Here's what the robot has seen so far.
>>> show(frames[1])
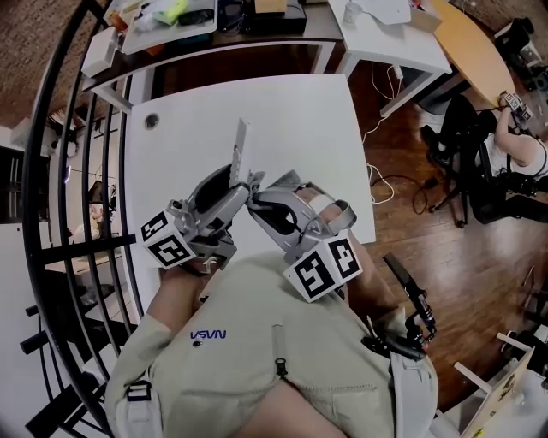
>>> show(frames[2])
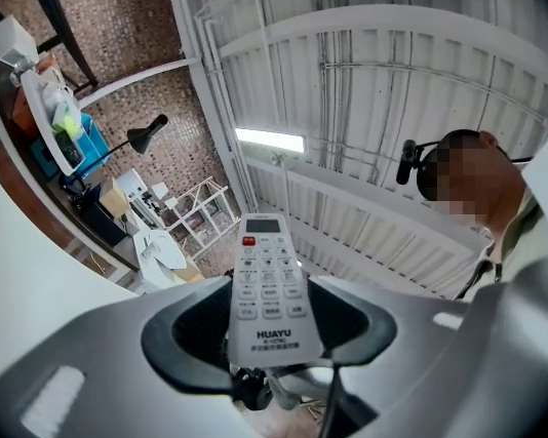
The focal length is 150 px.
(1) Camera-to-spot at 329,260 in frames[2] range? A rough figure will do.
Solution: 383 cm
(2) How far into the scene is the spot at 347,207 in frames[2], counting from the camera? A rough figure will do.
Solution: 237 cm
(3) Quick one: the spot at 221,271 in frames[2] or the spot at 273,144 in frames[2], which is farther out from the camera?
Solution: the spot at 221,271 in frames[2]
